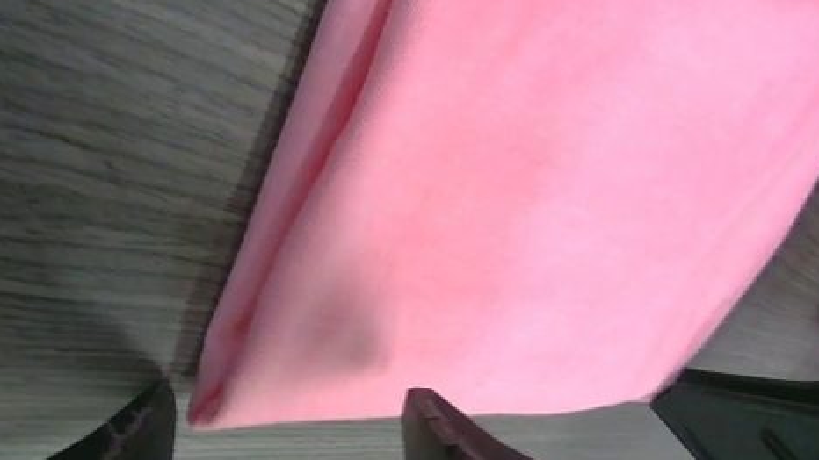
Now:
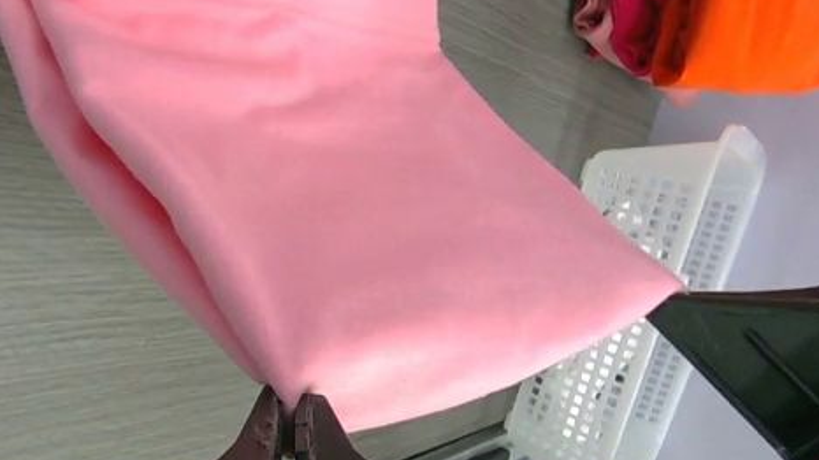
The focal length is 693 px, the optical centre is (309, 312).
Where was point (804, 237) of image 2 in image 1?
out of view
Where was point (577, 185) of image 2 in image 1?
hidden
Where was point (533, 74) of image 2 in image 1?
[765, 355]
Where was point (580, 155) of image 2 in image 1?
hidden
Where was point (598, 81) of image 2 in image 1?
out of view
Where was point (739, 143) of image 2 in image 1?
out of view
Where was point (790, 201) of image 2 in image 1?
out of view
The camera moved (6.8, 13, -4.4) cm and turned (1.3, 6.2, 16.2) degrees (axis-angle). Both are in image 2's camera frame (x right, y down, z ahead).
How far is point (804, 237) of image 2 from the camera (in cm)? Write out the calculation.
Same point in image 1: out of view, so can't triangulate
Depth by eye ≈ 67.4 cm
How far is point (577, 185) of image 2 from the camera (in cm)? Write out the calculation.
Same point in image 1: hidden, so can't triangulate
Depth by eye ≈ 60.0 cm
